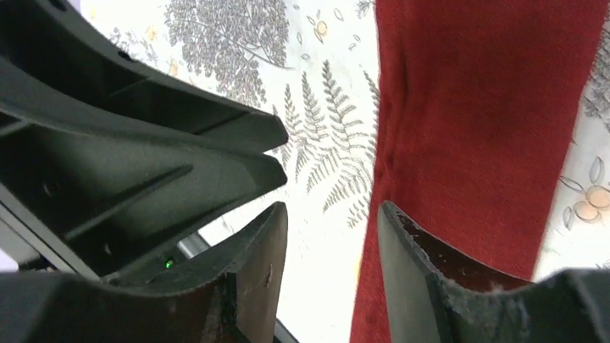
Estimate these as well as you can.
Seen from the wrist camera, the cloth at (490, 19) is offset from the fingertips by 6.2 cm right.
The approach-axis offset between the TCP and the cloth at (490, 19) is 5.2 cm.
